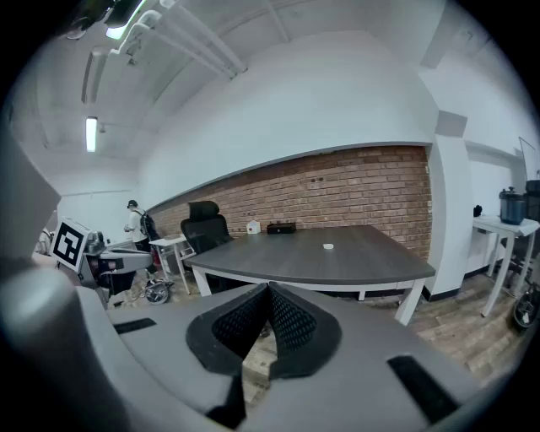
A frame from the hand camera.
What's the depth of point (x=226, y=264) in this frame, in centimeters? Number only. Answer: 60.9
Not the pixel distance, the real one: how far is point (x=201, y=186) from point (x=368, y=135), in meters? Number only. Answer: 1.982
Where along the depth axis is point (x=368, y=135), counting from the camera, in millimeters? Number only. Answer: 760
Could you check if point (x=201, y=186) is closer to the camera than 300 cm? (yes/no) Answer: Yes.
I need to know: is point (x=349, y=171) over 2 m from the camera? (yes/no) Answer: No.
